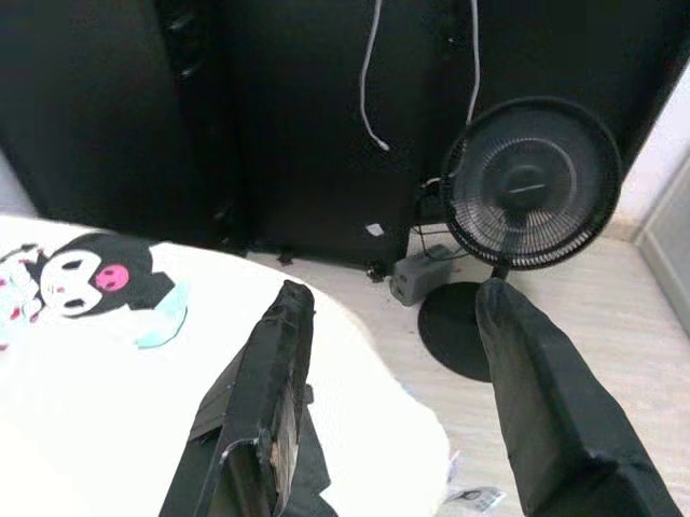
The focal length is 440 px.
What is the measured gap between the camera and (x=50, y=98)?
869 millimetres

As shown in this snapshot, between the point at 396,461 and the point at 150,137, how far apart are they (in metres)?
0.78

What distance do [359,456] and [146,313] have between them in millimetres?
304

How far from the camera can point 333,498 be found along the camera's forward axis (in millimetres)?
356

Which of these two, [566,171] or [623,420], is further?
[566,171]

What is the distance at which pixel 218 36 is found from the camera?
0.89 meters

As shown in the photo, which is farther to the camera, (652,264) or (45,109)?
(652,264)

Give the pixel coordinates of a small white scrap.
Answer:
(474, 499)

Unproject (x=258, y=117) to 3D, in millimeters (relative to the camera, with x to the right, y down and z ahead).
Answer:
(-203, -319, 1009)

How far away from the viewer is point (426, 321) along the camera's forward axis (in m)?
1.16

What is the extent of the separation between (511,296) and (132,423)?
377 millimetres

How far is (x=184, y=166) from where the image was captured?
2.993ft

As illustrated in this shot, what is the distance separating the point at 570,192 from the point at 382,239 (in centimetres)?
48.1

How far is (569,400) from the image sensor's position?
0.07m

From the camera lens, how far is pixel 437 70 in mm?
890

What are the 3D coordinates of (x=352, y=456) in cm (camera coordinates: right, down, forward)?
(0.4, 17.0, 37.8)

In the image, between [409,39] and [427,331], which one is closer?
[409,39]

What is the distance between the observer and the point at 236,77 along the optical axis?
0.95 m
